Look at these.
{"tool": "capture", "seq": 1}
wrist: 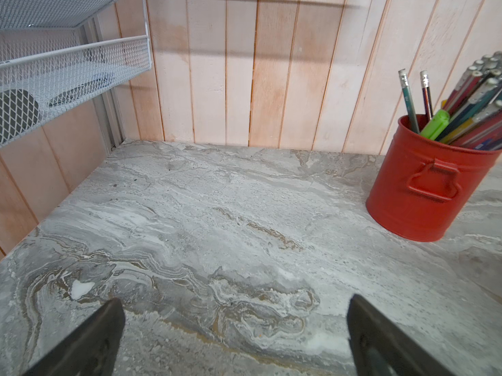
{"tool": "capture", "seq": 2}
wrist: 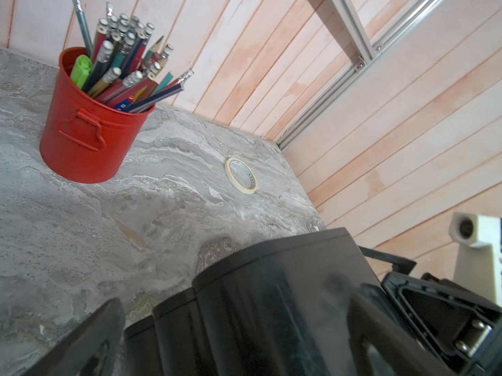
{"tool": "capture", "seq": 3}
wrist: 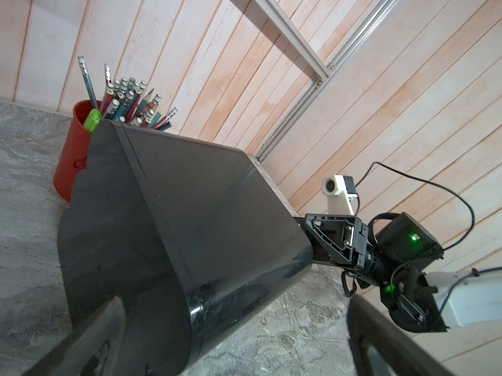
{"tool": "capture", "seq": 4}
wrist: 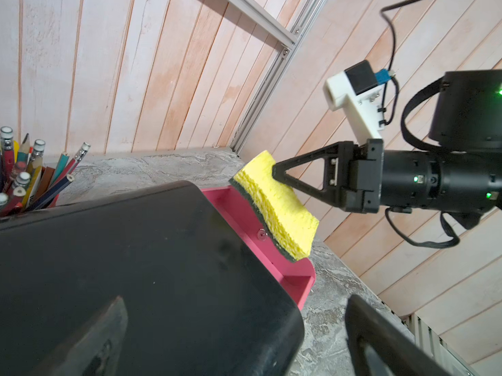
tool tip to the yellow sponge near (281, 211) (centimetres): 16
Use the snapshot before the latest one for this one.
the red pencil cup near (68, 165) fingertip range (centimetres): 30
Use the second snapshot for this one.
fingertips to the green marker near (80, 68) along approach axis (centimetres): 15
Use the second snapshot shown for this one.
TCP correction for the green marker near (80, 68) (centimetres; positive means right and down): (-13, -8)
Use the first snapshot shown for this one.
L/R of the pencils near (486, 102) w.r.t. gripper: right
